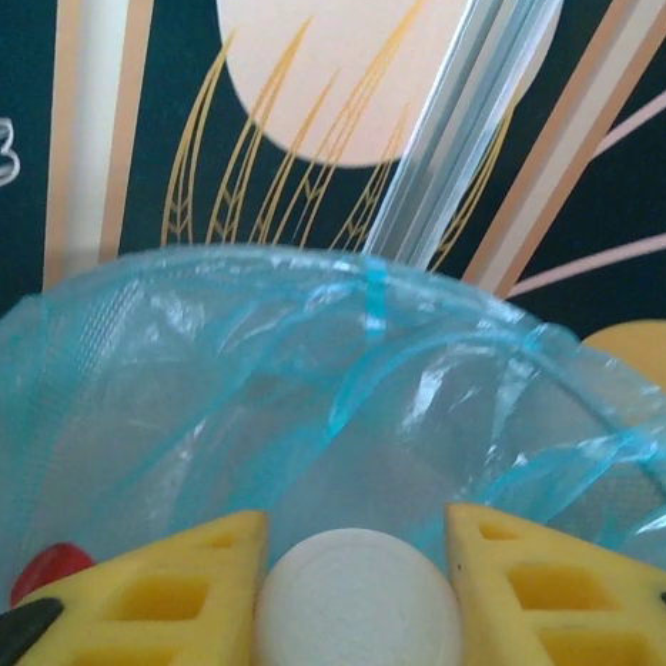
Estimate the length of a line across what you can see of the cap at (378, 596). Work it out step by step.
Physical span ≈ 2.6 cm
Opposite edges: (260, 596), (454, 596)
Span in the image = 454 - 260 = 194 px
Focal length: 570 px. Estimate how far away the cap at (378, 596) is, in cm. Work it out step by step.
Depth = focal length × physical span / span in the image = 570 × 2.6 / 194 = 7.6 cm
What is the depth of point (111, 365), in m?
0.201
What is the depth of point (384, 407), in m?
0.267
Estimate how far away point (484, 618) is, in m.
0.063
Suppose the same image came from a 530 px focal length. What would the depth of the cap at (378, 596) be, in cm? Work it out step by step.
Depth = focal length × physical span / span in the image = 530 × 2.6 / 194 = 7.1 cm
